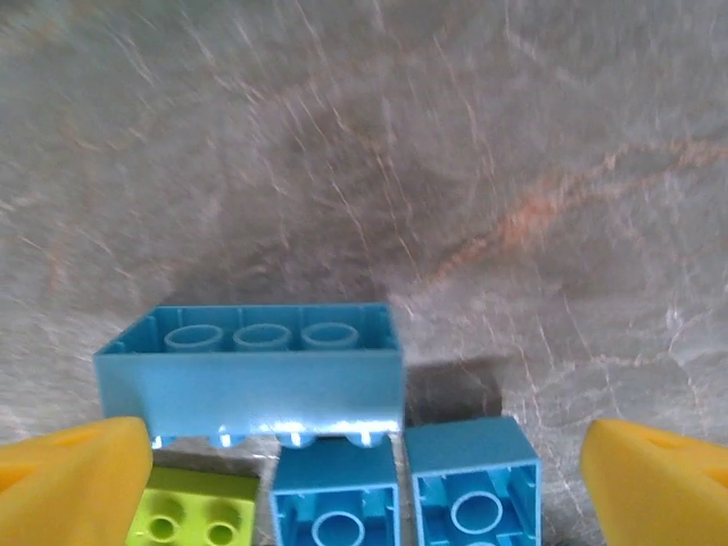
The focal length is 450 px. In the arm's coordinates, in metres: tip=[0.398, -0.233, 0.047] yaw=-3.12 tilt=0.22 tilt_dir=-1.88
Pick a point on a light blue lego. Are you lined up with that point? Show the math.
Light blue lego: at (473, 469)
Spot straight below the gripper: (363, 434)
Error right in the picture ≈ 0.027 m
Error up in the picture ≈ -0.016 m
Picture right, in the arm's axes = (cos(yaw), sin(yaw)) = (cos(-3.12), sin(-3.12)) = (-1.000, -0.022)
Picture up, in the arm's axes = (-sin(yaw), cos(yaw)) = (0.022, -1.000)
Move = error right × picture right + error up × picture up = 0.027 × (-1.000, -0.022) + (-0.016) × (0.022, -1.000) = (-0.027, 0.015) m
Target = tip + move = (0.398, -0.233) + (-0.027, 0.015) = (0.371, -0.218) m
Distance to move = √((-0.027)² + 0.015²) = 0.031 m
Lined up (within 0.02 m)? 0.031 ≥ 0.02, so no
